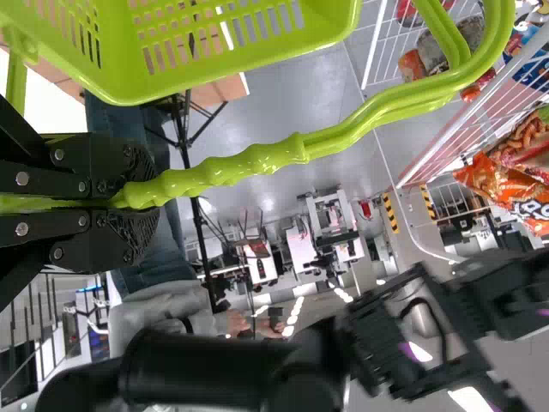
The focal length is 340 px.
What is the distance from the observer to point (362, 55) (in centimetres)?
174.9

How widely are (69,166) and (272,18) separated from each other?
0.250 metres

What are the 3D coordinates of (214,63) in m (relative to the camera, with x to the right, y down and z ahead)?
(-0.058, -0.136, 0.326)

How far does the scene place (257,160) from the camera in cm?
15.9

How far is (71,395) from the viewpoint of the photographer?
0.334 metres

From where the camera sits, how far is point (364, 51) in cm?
172.3

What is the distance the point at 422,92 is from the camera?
166 mm

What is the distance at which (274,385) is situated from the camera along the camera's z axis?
300 millimetres

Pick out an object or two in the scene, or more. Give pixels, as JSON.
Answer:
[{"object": "green basket", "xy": [231, 51]}]

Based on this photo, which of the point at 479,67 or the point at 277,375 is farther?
the point at 277,375

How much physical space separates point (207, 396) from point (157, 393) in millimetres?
50

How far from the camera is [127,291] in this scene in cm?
115.4

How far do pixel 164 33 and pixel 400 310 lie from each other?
13.64 inches

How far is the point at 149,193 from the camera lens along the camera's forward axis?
6.89 inches

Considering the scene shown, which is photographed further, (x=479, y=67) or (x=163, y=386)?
(x=163, y=386)

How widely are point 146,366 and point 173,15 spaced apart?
34.6 cm

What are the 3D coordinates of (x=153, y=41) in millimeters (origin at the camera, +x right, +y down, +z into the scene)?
(-121, -162, 337)
